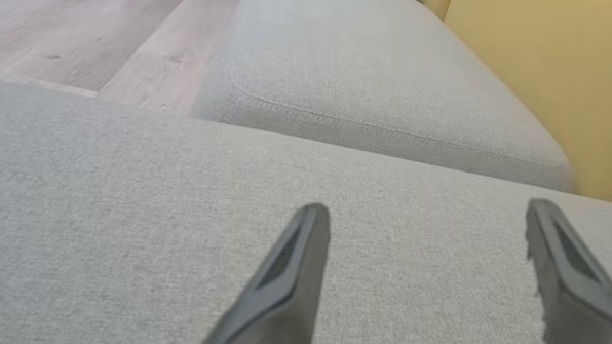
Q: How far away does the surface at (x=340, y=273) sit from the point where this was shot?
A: 31 cm
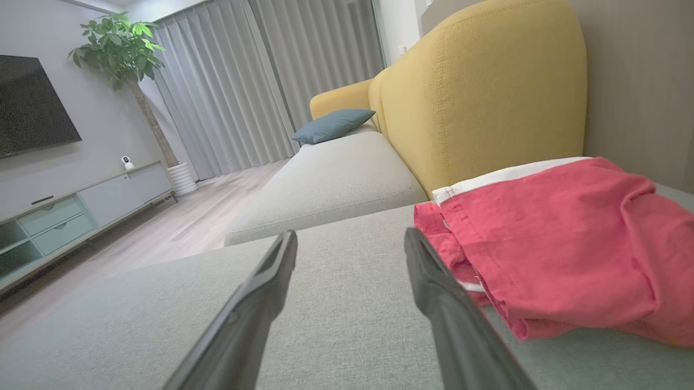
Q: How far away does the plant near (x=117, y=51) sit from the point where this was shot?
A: 264 cm
